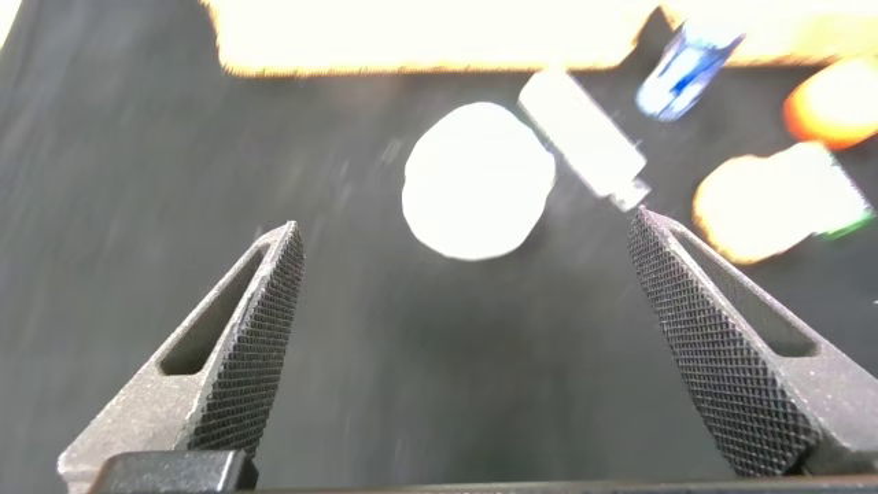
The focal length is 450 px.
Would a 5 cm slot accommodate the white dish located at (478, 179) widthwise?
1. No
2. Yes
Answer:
1.
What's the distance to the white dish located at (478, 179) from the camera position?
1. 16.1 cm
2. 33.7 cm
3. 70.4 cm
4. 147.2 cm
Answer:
2.
